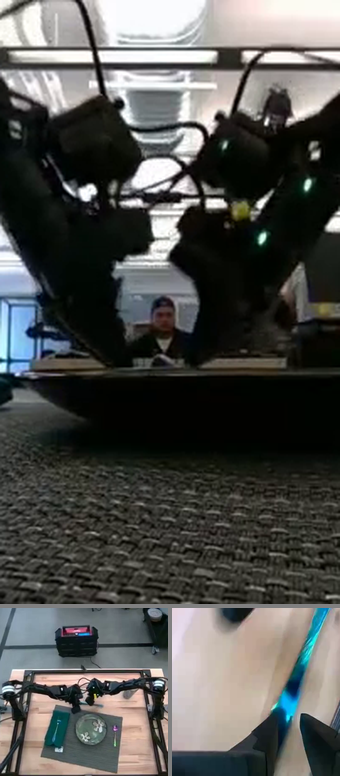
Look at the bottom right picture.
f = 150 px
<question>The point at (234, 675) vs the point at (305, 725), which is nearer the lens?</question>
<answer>Between the point at (234, 675) and the point at (305, 725), the one closer to the camera is the point at (305, 725).</answer>
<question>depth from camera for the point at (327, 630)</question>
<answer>The depth at the point at (327, 630) is 0.146 m.</answer>
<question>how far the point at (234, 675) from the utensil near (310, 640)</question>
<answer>The segment joining the point at (234, 675) and the utensil near (310, 640) has a length of 0.082 m.</answer>
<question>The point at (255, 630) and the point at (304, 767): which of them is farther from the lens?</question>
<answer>Depth comparison of the point at (255, 630) and the point at (304, 767): the farther is the point at (255, 630).</answer>
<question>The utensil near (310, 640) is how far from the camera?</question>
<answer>The utensil near (310, 640) sits 0.145 m from the camera.</answer>
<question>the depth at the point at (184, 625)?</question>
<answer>The point at (184, 625) has a depth from the camera of 0.159 m.</answer>
